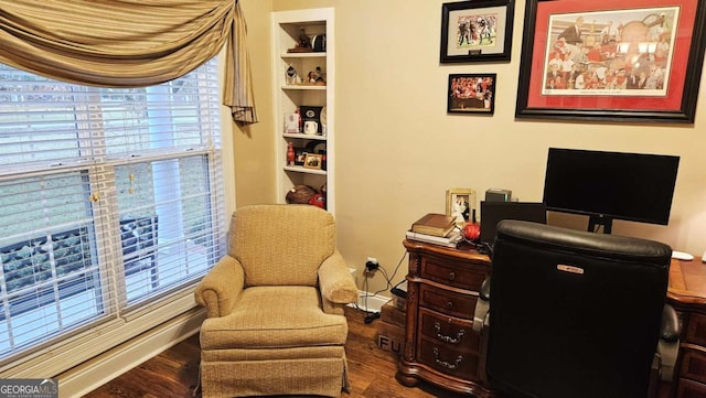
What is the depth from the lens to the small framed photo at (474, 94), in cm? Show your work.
Edge pixels: (447, 94), (495, 94)
Real size across the line of sight ≈ 26.6 cm
Apparent size = 495 - 447 = 48 px
Focal length ≈ 450 px
Depth = focal length × real size / apparent size = 450 × 26.6 / 48 = 249.4 cm
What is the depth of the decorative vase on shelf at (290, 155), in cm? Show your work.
Edge pixels: (291, 142), (291, 165)
Real size across the line of sight ≈ 16.8 cm
Apparent size = 165 - 142 = 23 px
Depth = focal length × real size / apparent size = 450 × 16.8 / 23 = 328.7 cm
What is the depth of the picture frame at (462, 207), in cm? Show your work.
Edge pixels: (460, 188), (460, 226)
Real size across the line of sight ≈ 21.6 cm
Apparent size = 226 - 188 = 38 px
Depth = focal length × real size / apparent size = 450 × 21.6 / 38 = 255.8 cm
